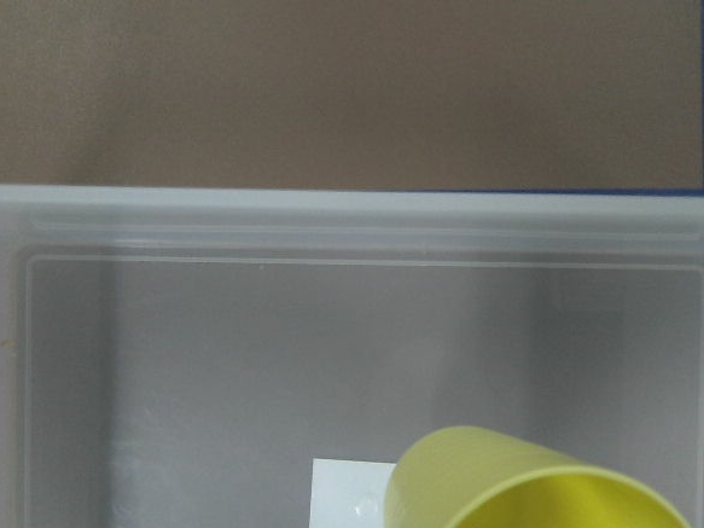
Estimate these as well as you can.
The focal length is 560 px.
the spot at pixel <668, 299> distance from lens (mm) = 241
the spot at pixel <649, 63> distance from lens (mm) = 242
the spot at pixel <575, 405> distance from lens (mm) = 240
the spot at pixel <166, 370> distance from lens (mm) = 242
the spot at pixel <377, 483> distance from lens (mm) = 240
